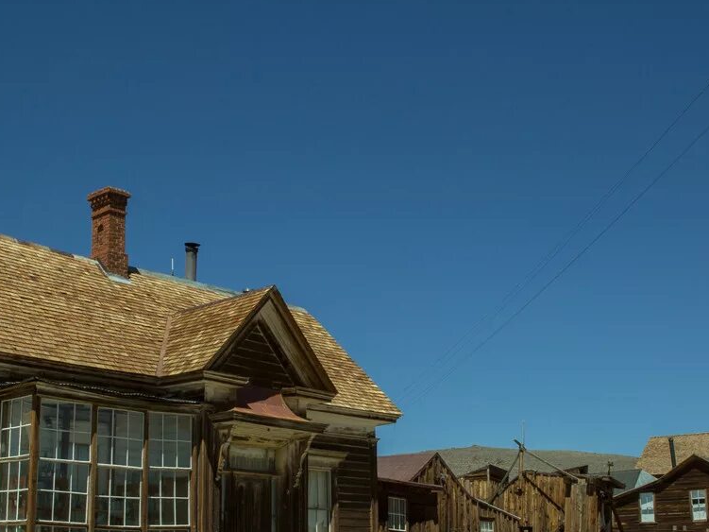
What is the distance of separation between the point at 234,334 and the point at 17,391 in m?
4.10

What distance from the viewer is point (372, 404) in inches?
955

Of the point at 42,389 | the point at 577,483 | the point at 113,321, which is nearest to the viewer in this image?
the point at 42,389

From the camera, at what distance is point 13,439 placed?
1780 cm

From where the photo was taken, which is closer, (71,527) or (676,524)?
(71,527)

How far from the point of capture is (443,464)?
38.0 meters

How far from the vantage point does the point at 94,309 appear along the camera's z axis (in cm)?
2115

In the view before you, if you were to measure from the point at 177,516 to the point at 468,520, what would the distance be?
19.5 m

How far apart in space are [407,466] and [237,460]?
19258mm

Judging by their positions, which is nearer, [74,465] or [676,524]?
[74,465]

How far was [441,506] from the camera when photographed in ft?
117

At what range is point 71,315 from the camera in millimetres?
20406

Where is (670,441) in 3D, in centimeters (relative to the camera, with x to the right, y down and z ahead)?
(1999, 1112, 6877)

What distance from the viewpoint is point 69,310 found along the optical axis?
20570 millimetres

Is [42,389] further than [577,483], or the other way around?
[577,483]

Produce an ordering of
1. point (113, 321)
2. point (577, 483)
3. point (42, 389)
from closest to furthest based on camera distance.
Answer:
point (42, 389) < point (113, 321) < point (577, 483)

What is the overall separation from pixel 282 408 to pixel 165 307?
13.6ft

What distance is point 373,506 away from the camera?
24.1 metres

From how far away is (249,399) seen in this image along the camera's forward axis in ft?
66.3

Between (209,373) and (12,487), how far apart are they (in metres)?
3.83

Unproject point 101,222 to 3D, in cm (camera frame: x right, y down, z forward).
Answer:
(-566, -95, 2470)

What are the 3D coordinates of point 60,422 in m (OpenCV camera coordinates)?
(-4.81, 2.57, 17.78)

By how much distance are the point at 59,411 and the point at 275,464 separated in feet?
16.1
